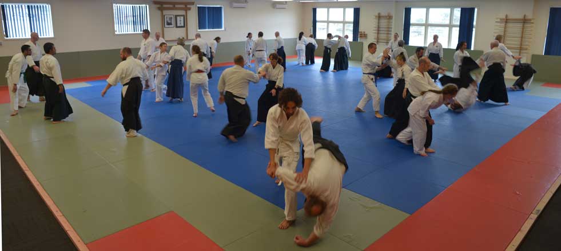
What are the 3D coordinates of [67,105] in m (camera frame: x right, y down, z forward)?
(-4.24, -0.40, 8.27)

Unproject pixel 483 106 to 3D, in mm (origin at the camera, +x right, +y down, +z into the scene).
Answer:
(4786, -438, 9789)

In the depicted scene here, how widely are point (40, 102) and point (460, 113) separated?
9680 millimetres

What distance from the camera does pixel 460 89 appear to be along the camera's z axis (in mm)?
9352

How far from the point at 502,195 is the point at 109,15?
13.2m

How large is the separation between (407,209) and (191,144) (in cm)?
368

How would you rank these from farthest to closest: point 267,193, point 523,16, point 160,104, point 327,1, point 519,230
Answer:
point 327,1 > point 523,16 > point 160,104 > point 267,193 > point 519,230

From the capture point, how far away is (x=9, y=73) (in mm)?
8469

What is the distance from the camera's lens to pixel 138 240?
393 centimetres

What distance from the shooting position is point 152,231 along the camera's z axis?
4.10m

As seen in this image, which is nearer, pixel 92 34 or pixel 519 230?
pixel 519 230

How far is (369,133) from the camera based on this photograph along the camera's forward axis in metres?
7.46

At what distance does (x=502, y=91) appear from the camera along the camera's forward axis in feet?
32.4

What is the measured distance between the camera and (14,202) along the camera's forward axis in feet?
15.8

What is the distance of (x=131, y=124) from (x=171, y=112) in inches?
75.9

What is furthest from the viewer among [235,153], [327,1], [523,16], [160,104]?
[327,1]

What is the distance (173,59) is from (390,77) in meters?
7.56

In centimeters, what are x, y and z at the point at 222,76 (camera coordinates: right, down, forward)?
(-97, -81, 688)

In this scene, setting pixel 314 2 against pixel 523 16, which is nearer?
pixel 523 16

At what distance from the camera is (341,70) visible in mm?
15727

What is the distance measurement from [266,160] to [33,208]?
2941 mm

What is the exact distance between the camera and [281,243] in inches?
153

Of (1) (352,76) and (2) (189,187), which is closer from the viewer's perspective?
(2) (189,187)
